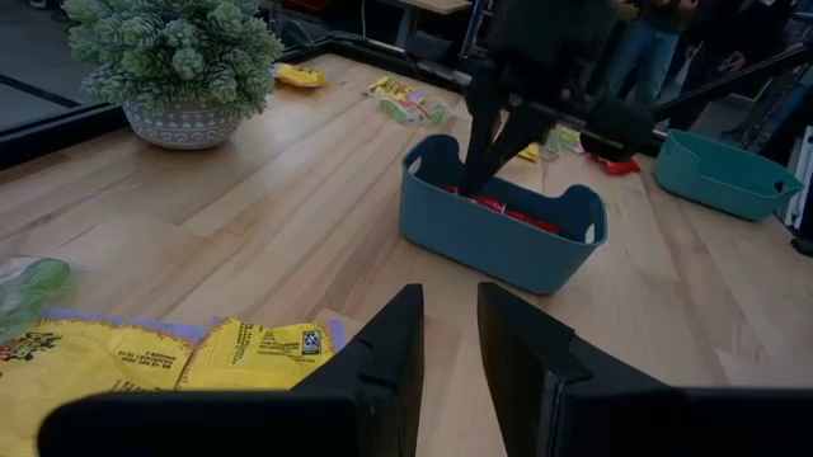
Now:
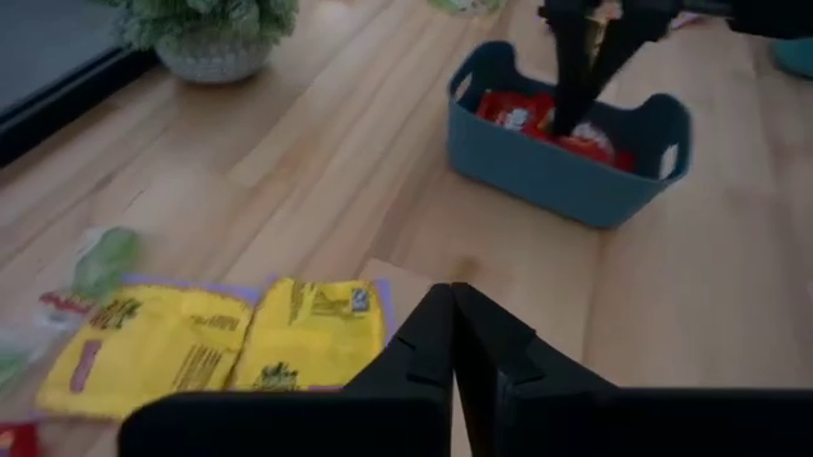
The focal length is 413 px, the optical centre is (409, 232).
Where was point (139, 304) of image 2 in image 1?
[57, 337]
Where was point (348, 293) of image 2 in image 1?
[299, 336]
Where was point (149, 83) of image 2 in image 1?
[109, 142]
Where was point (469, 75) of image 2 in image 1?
[419, 159]
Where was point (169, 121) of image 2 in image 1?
[125, 175]
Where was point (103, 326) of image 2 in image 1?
[8, 357]
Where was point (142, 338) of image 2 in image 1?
[56, 371]
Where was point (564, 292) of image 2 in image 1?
hidden
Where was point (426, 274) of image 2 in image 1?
hidden
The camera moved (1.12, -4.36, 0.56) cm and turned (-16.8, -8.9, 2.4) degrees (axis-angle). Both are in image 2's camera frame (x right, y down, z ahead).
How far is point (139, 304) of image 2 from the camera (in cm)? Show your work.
Same point in image 1: (57, 337)
Lens distortion: small
Without the rotation = (57, 337) rotated by (16.8, 8.9, -2.4) degrees = (166, 221)
Parallax in y = 221 - 304 = -83 px
Pixels from centre = 221 - 232 = -11 px
Depth = (focal length × move down - pixels from centre × move ahead) / parallax = (413 × (-4.36) - (-11) × 0.56) / (-83) = (-1800.68 - (-6.16)) / (-83) = -1794.52 / (-83) = 21.6 cm
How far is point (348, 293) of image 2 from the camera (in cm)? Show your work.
Same point in image 1: (299, 336)
Lens distortion: small
Without the rotation = (299, 336) rotated by (16.8, 8.9, -2.4) degrees = (370, 214)
Parallax in y = 214 - 293 = -79 px
Pixels from centre = 214 - 232 = -18 px
Depth = (focal length × move down - pixels from centre × move ahead) / parallax = (413 × (-4.36) - (-18) × 0.56) / (-79) = (-1800.68 - (-10.08)) / (-79) = -1790.6 / (-79) = 22.7 cm
